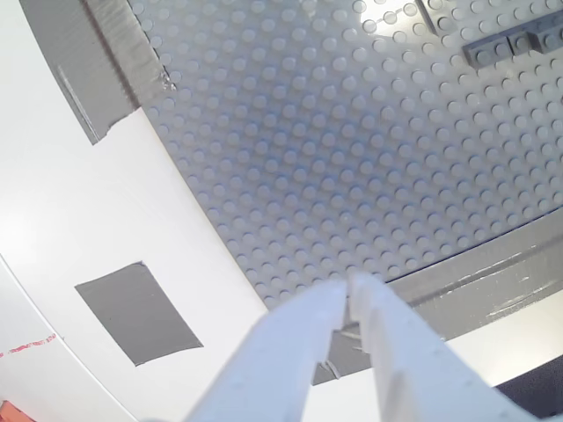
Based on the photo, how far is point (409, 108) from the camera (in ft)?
0.567

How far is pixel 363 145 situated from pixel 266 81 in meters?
0.043

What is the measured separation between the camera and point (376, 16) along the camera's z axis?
16.0 cm

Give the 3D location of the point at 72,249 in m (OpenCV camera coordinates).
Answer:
(-0.118, 0.028, 0.213)

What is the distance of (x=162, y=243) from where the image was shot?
0.208 meters

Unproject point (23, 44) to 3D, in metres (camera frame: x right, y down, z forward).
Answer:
(-0.130, -0.068, 0.169)

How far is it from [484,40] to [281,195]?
0.330ft

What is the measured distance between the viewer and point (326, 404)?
9.70 inches

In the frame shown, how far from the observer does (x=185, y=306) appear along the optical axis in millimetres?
222

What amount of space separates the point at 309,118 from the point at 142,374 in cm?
17.8

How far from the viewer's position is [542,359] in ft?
0.742

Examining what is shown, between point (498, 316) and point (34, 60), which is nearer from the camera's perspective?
point (34, 60)

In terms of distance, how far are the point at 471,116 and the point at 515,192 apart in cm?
4.0

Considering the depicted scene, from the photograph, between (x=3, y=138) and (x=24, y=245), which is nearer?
(x=3, y=138)

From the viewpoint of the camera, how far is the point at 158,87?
175 mm

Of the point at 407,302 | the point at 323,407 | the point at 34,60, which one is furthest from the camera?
the point at 323,407

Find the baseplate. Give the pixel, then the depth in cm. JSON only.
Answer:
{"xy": [352, 133], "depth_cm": 17.8}

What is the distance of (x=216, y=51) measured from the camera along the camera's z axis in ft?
0.551
